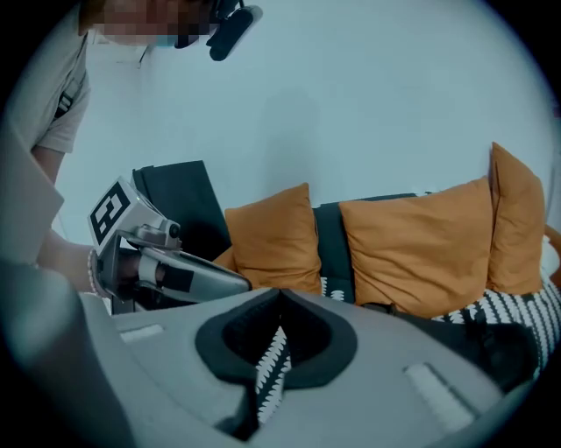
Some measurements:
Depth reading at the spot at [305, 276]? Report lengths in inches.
16.2 inches
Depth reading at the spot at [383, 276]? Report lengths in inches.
11.3 inches
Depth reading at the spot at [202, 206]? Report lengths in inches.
26.5 inches
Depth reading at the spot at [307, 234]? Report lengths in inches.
16.8 inches
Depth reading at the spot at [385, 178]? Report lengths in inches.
14.8 inches
